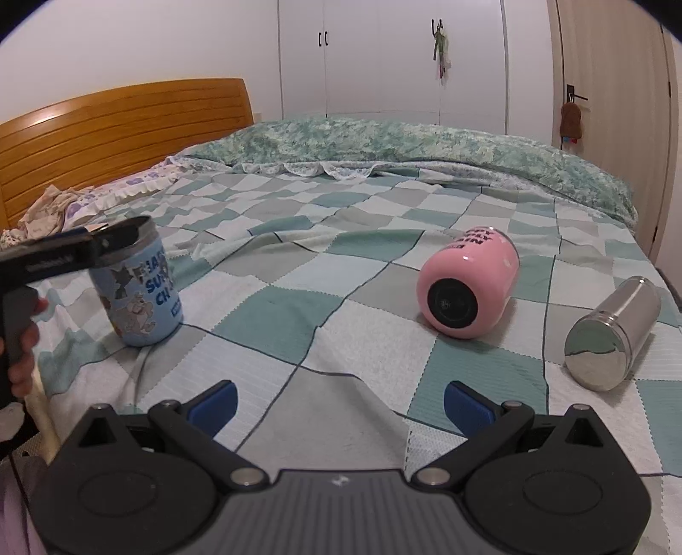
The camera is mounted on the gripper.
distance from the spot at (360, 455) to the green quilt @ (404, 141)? approx. 94.4 cm
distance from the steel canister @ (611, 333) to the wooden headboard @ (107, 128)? approx. 188.3 cm
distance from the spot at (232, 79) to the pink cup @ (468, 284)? approx. 224.2 cm
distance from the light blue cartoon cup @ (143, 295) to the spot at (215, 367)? approx. 9.5 cm
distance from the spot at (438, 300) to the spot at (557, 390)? approx. 12.6 cm
